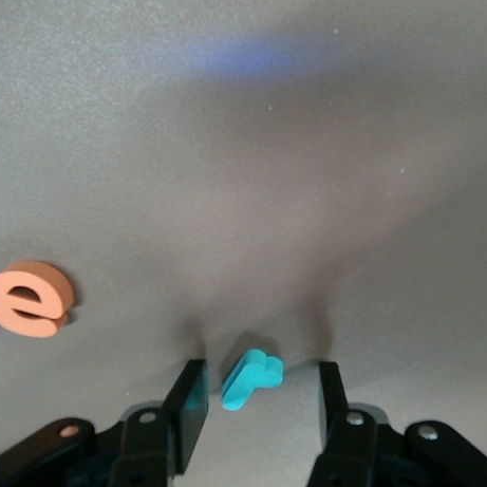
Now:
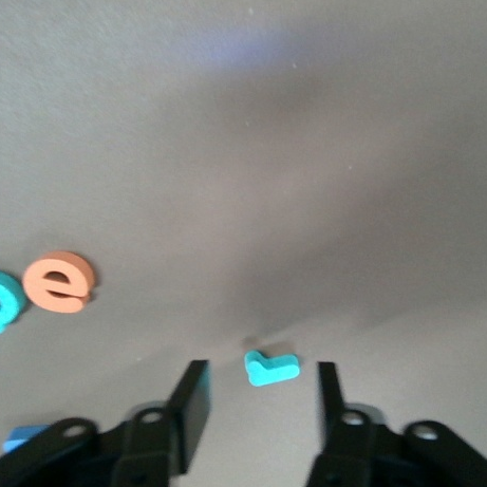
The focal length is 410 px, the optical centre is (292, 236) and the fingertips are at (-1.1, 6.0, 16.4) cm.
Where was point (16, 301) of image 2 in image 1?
out of view
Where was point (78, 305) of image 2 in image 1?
[52, 329]
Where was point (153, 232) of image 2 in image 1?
[146, 243]
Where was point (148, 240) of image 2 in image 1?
[139, 251]
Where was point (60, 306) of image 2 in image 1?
[30, 329]
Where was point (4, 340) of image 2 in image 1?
out of view
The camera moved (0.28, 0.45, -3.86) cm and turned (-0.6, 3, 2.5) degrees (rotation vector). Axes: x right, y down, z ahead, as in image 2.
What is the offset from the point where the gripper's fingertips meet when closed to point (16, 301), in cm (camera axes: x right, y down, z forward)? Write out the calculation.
Match in image 1: out of view, so can't triangulate
Depth ≈ 17.1 cm
Right of the camera = (x - centre x) * depth / focal length = (16 - 292) * 17.1 / 410 = -11.5 cm
Down from the camera = (y - centre y) * depth / focal length = (301 - 236) * 17.1 / 410 = 2.7 cm
From the fingertips = (right, down, depth) - fingertips = (-11.5, 2.7, 17.1) - (-1.1, 6.0, 16.4) = (-10.4, -3.3, 0.7) cm
Between the fingers? no
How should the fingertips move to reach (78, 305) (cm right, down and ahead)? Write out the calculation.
Match in image 1: (52, 329)
Lens distortion: small
With the camera's turn undone = (52, 329) rotated by (0.6, -3, -2.5) degrees = (27, 339)
Parallax in x = 27 - 78 = -51 px
Pixels from centre = 27 - 292 = -265 px
Depth = (focal length * move right - pixels from centre * move ahead) / parallax = (410 * 0.28 - (-265) * (-3.86)) / (-51) = (114.8 - 1022.9) / (-51) = -908.1 / (-51) = 17.8 cm
Right of the camera = (x - centre x) * depth / focal length = (78 - 292) * 17.8 / 410 = -9.3 cm
Down from the camera = (y - centre y) * depth / focal length = (305 - 236) * 17.8 / 410 = 3.0 cm
From the fingertips = (right, down, depth) - fingertips = (-9.3, 3.0, 17.8) - (-1.1, 6.0, 16.4) = (-8.2, -3.0, 1.4) cm
Between the fingers? no
